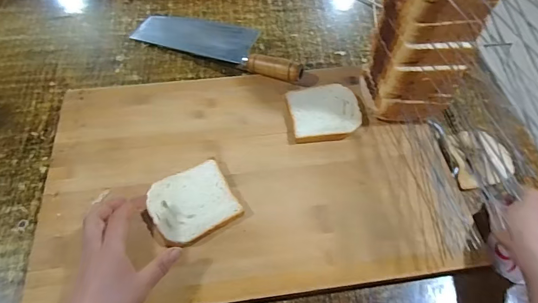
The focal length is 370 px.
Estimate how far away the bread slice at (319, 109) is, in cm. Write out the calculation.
Endpoints: (291, 120), (359, 107)
Actual size ≈ 10.1 cm
Apparent size = sqrt((359 - 291)^2 + (120 - 107)^2) = 69 px
Depth = focal length * actual size / apparent size = 370 * 10.1 / 69 = 54.2 cm
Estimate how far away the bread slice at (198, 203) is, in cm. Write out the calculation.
Endpoints: (147, 228), (227, 182)
Actual size ≈ 11.5 cm
Apparent size = sqrt((227 - 147)^2 + (228 - 182)^2) = 92 px
Depth = focal length * actual size / apparent size = 370 * 11.5 / 92 = 46.2 cm
